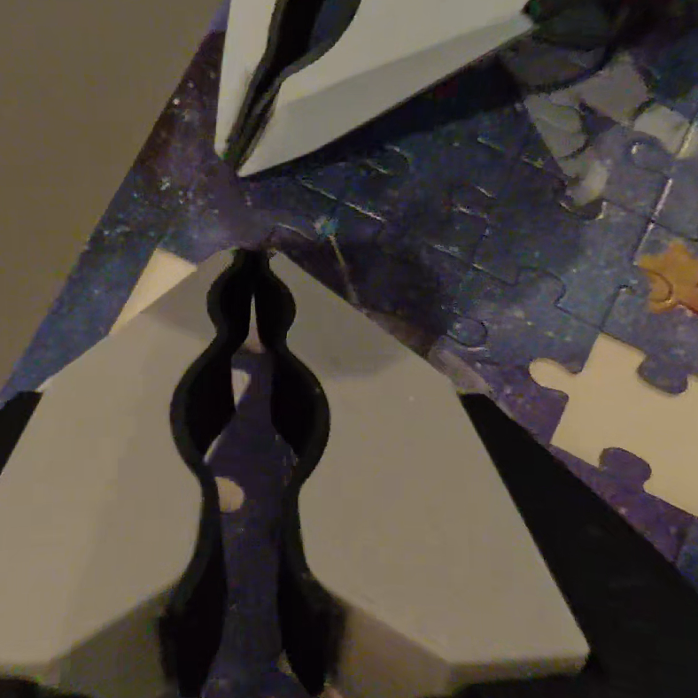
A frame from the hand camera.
What's the difference between how far the spot at (275, 60) is and how far the spot at (305, 547) is from the camera? In centimetres, please. Number only.
5.5
Compute the depth of the spot at (355, 103) in camera coordinates. In centimetres, please. Number only.
13.1
what depth is the spot at (243, 485) at
In centimetres, please. Number only.
14.7
Is the separation between the spot at (486, 269) and the camera under 10 centimetres? Write 1 for yes and 0 for no.
0
Next, the distance between the spot at (305, 547) and the spot at (275, 60). In centimetres, please. Number only.
9.3
What distance separates the spot at (353, 208) from the camera? In centimetres, please. Number only.
16.0
